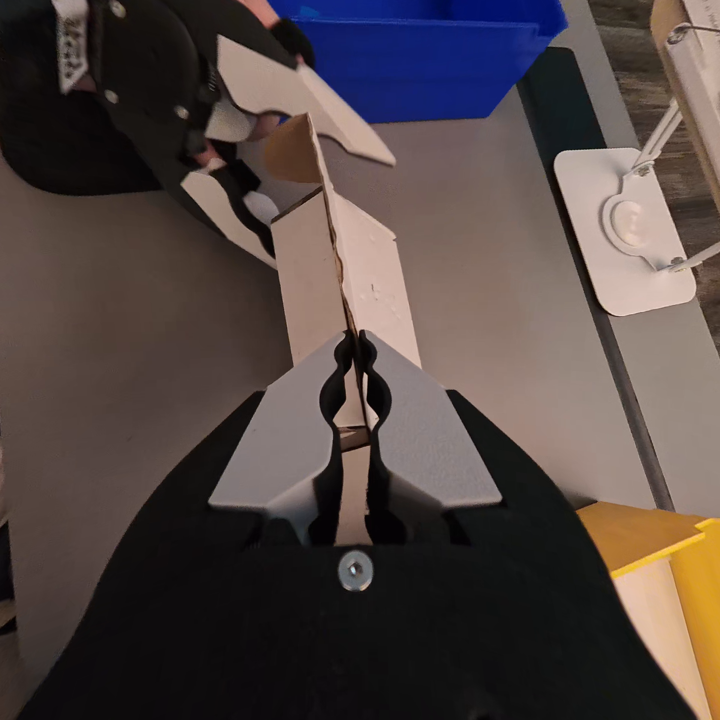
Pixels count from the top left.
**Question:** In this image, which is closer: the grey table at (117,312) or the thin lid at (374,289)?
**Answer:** thin lid

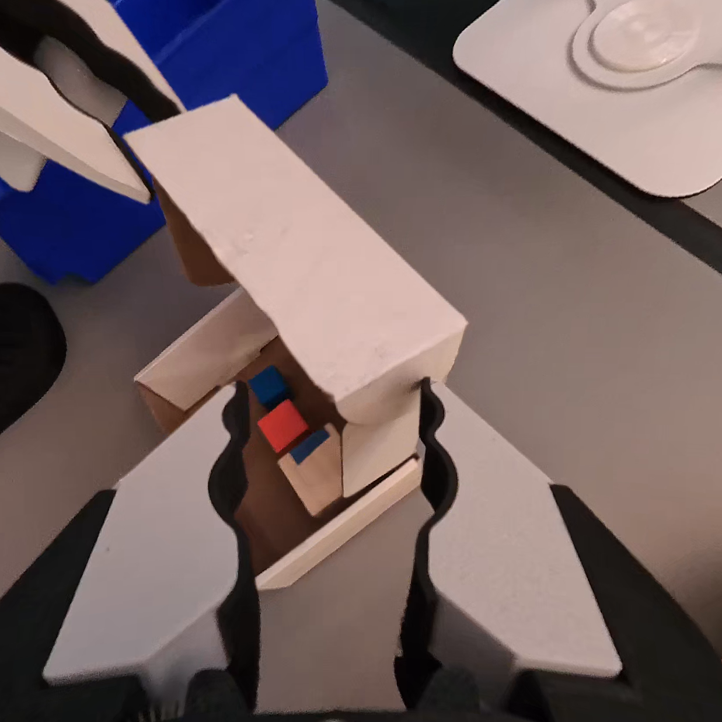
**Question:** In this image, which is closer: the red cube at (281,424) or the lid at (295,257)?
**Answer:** lid

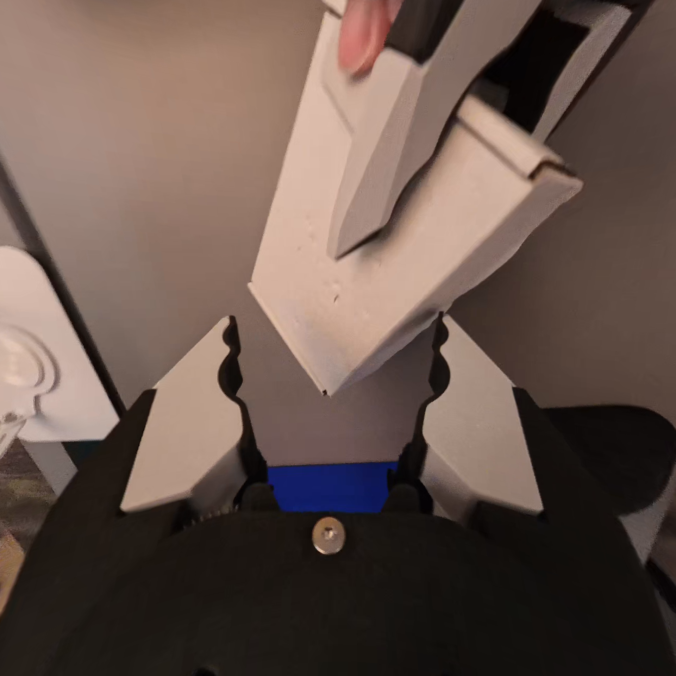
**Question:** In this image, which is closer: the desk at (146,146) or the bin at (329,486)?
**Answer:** desk

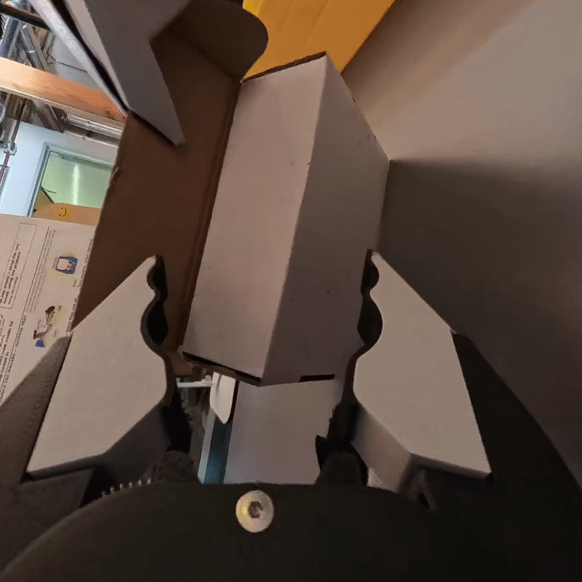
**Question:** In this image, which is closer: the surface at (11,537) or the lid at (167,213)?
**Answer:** surface at (11,537)

